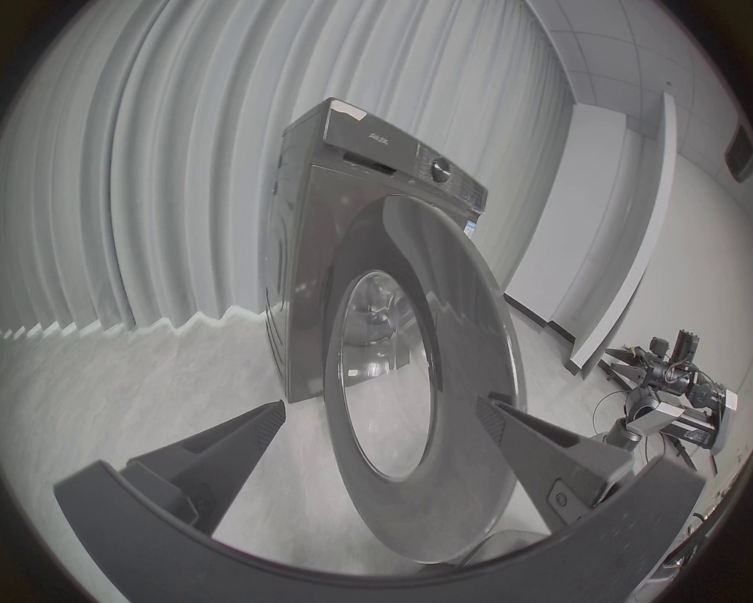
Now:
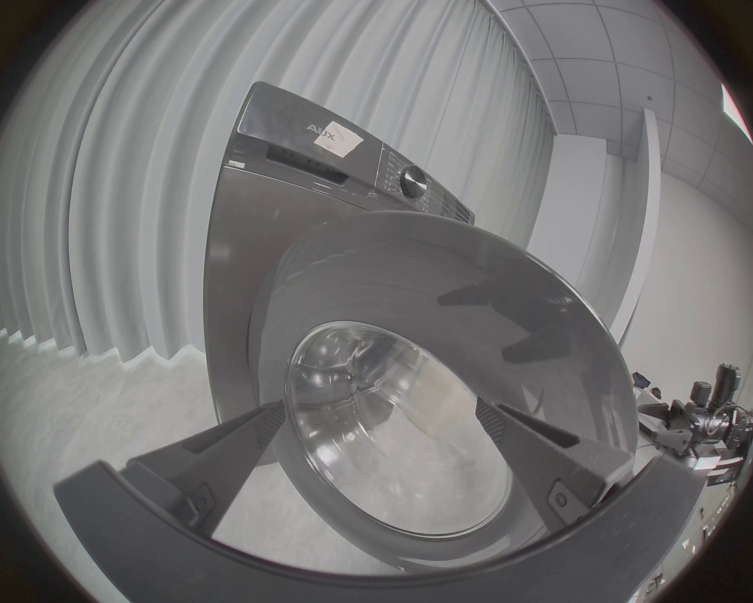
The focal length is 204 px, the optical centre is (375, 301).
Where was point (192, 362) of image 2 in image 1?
[240, 320]
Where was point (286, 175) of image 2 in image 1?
[355, 171]
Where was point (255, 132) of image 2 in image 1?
[336, 142]
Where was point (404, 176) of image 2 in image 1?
[433, 165]
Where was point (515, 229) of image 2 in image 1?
[531, 194]
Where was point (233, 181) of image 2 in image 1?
[319, 176]
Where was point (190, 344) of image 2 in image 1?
[235, 304]
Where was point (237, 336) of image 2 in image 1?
[316, 286]
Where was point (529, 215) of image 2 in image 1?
[545, 182]
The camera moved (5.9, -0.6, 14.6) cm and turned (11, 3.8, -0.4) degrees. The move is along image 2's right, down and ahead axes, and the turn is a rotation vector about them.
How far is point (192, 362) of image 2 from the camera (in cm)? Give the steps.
Same point in image 1: (240, 320)
Lens distortion: too large to triangulate
Estimated depth ≈ 66.9 cm
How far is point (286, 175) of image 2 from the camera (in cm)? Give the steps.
Same point in image 1: (355, 171)
Lens distortion: too large to triangulate
Estimated depth ≈ 23.3 cm
